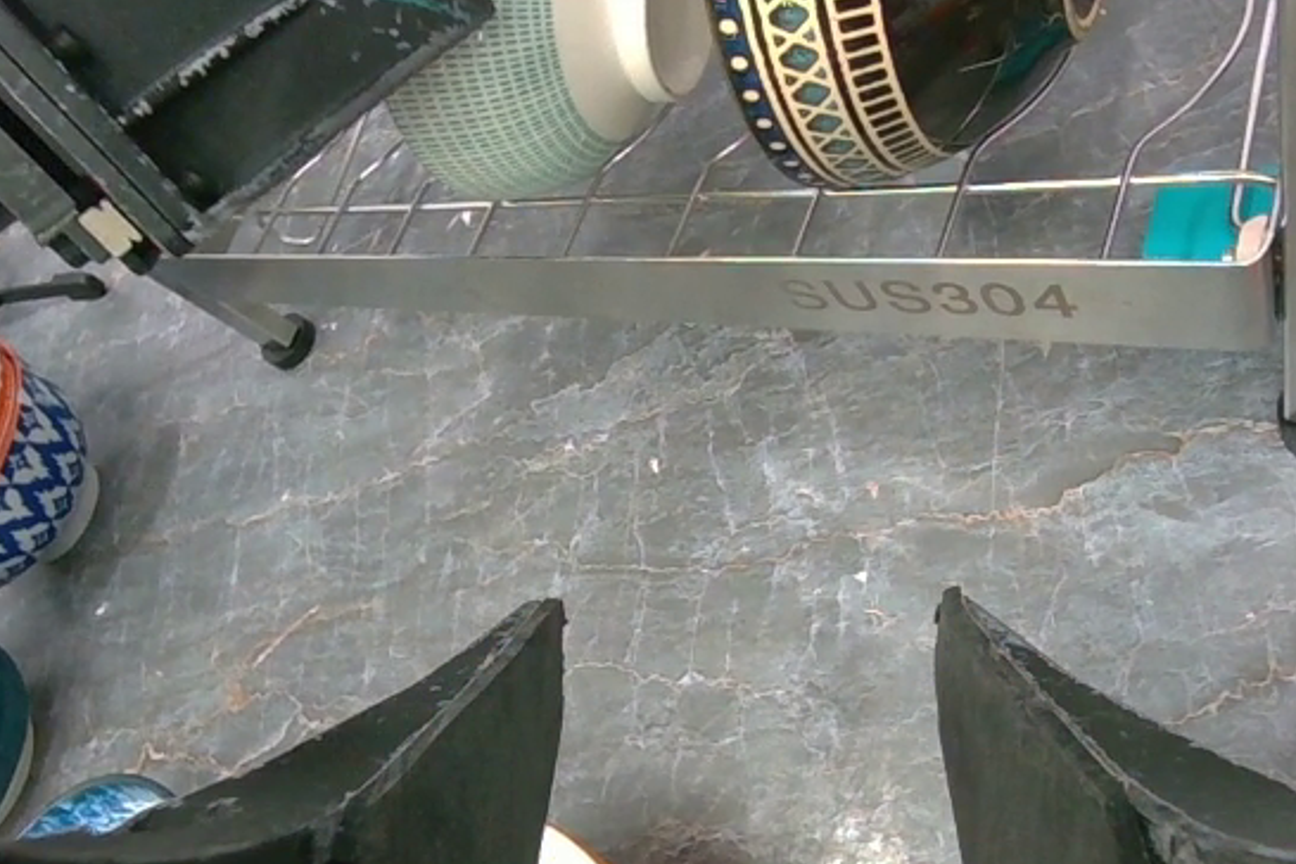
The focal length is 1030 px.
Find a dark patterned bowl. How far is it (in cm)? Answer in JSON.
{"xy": [893, 32], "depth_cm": 19.1}
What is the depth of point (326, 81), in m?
0.214
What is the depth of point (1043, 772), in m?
0.093
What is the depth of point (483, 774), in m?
0.103
